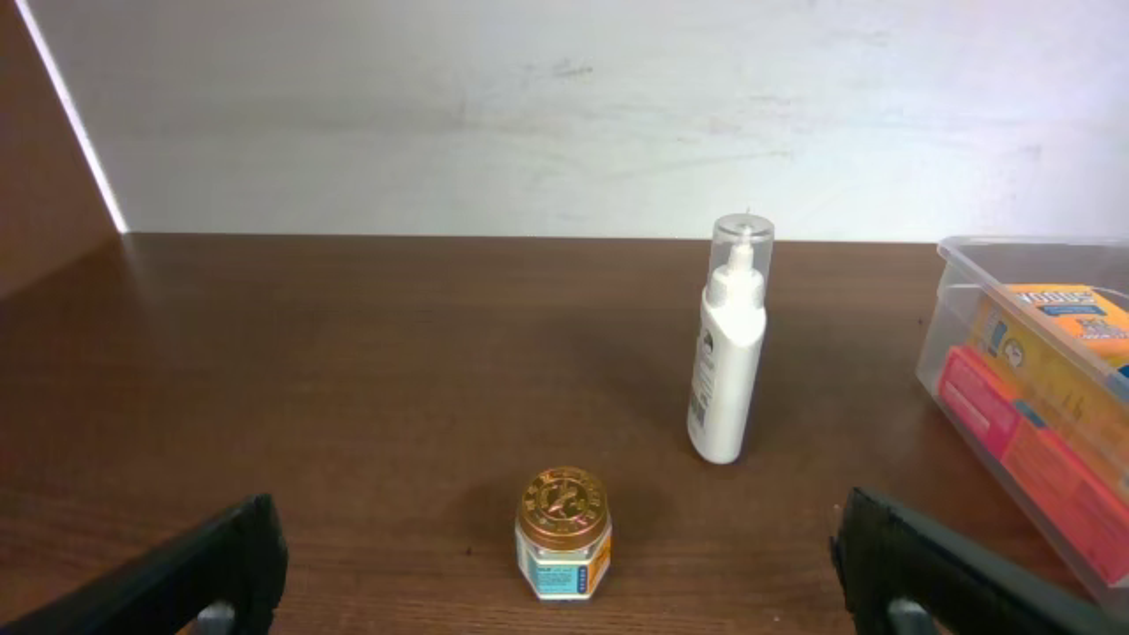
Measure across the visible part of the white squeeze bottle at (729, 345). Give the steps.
Physical span: about 14.5 cm
Edge pixels: (715, 463), (745, 216)
Span in pixels = sqrt((745 - 715)^2 + (463 - 216)^2) = 249 px
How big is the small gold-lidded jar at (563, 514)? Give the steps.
Physical span: about 5.9 cm
Edge pixels: (563, 468), (563, 598)
Span in pixels = 598 - 468 = 130 px
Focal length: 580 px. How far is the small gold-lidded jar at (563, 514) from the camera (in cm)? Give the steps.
Distance from the camera = focal length * physical span / span in pixels = 580 * 5.9 / 130 = 26.3 cm
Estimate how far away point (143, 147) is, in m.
0.623
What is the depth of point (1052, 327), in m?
0.297
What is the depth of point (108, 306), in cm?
51.8
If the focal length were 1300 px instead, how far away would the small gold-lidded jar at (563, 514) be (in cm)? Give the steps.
Distance from the camera = focal length * physical span / span in pixels = 1300 * 5.9 / 130 = 59.0 cm
